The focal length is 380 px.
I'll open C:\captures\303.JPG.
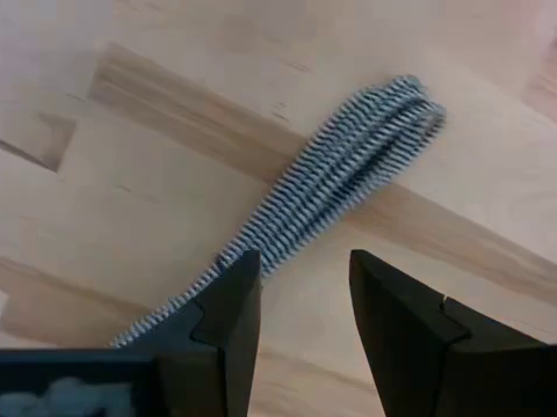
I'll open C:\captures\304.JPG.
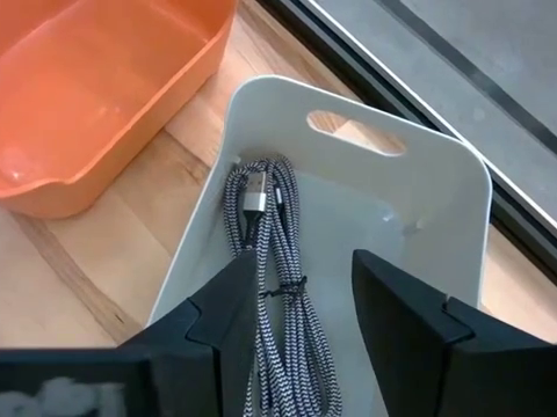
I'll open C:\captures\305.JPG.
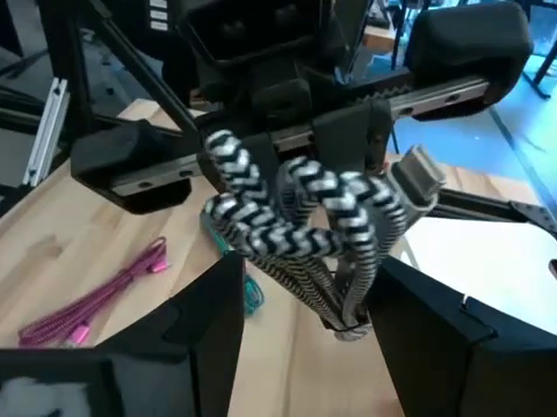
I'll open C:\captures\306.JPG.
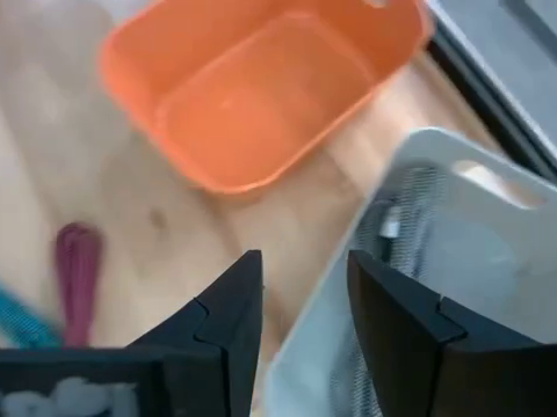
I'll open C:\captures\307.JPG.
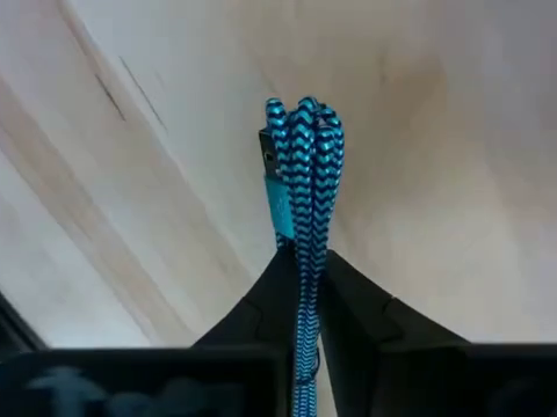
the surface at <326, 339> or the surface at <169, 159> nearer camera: surface at <326, 339>
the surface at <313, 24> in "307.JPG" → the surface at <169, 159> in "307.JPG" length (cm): 6.5
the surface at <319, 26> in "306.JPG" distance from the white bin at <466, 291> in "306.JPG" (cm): 25.3
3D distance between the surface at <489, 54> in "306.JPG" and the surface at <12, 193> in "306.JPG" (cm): 154.1
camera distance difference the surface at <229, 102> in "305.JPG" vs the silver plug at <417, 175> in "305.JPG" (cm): 7.8
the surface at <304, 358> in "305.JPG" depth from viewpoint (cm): 37.2
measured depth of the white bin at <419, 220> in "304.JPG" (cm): 23.8
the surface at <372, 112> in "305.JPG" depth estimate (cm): 13.6
